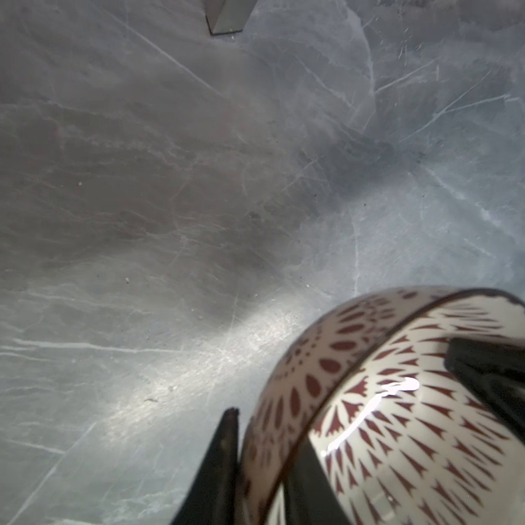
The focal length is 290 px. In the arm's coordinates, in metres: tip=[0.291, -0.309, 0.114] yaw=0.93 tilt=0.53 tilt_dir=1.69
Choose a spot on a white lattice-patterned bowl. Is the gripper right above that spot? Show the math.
White lattice-patterned bowl: at (421, 460)
Where the gripper would land: (201, 327)
Offset right in the image ≈ 0.072 m
Offset up in the image ≈ -0.033 m
Image right, in the arm's axes = (cos(yaw), sin(yaw)) = (cos(0.93), sin(0.93)) = (0.598, 0.802)
Image up, in the arm's axes = (-sin(yaw), cos(yaw)) = (-0.802, 0.598)
Move = offset right * image right + offset up * image up = 0.072 * (0.598, 0.802) + (-0.033) * (-0.802, 0.598) = (0.070, 0.038) m
New position = tip + move = (0.291, -0.309) + (0.070, 0.038) = (0.361, -0.271) m
Distance to move = sqrt(0.070^2 + 0.038^2) = 0.080 m
Lined up (within 0.02 m)? 0.080 >= 0.02, so no
